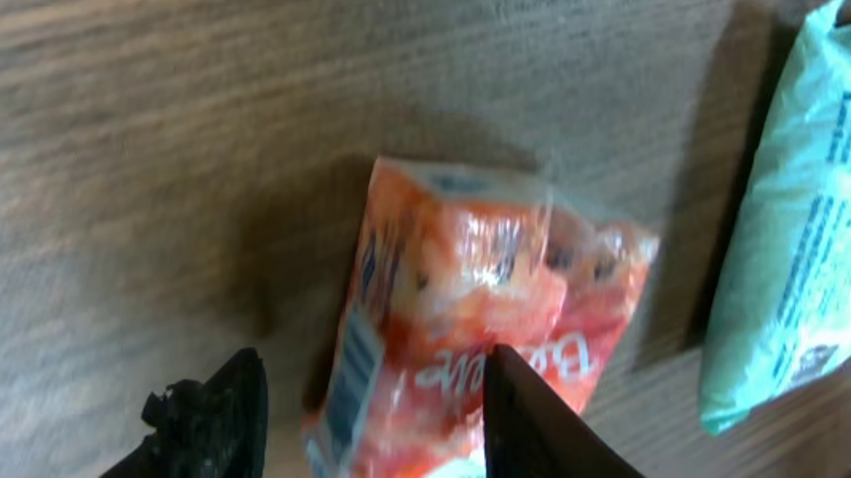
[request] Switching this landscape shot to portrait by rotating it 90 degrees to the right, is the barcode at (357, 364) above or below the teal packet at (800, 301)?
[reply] above
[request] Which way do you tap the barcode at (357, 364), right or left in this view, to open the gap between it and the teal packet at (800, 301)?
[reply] left
